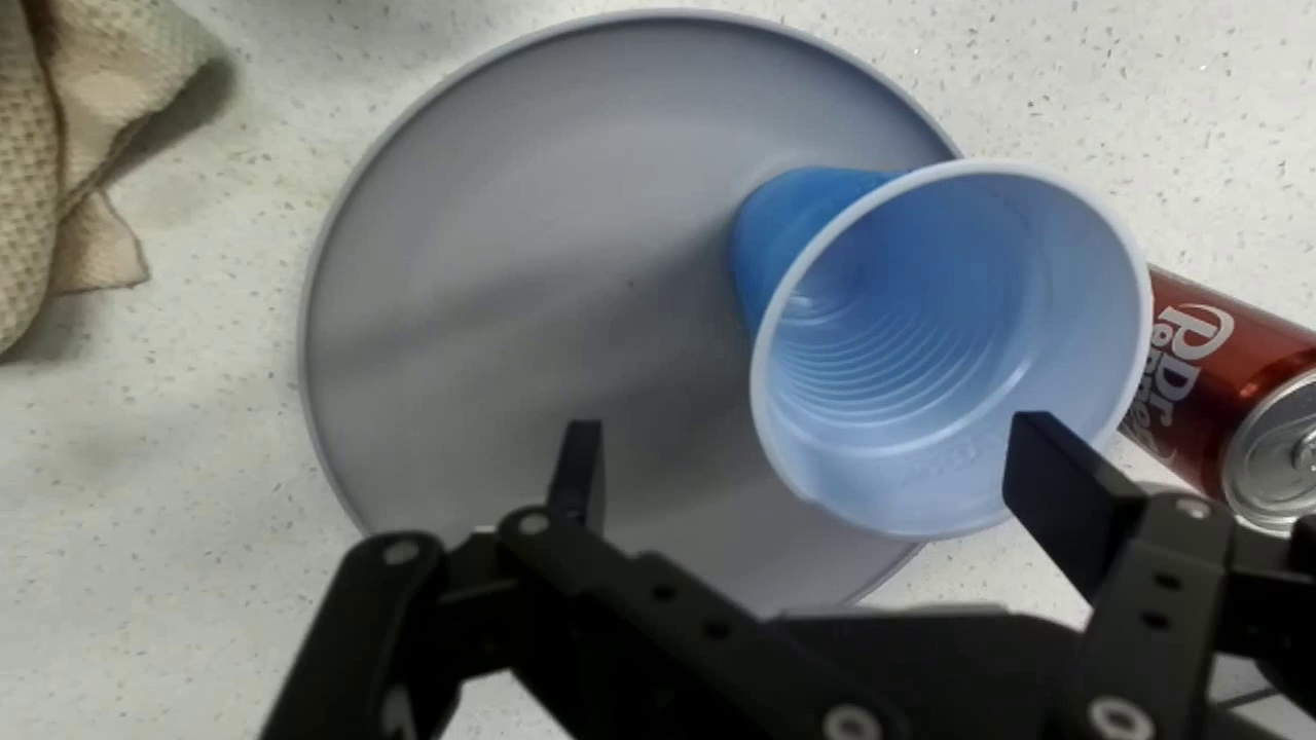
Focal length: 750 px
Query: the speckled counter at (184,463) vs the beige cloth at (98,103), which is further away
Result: speckled counter
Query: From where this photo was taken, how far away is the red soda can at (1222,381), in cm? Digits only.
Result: 21.6
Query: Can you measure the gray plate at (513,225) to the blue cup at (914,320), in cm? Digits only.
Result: 14.0
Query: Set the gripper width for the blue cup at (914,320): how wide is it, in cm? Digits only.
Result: 9.1
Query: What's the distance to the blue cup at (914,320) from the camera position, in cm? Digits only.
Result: 24.4
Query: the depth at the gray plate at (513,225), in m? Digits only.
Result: 0.264
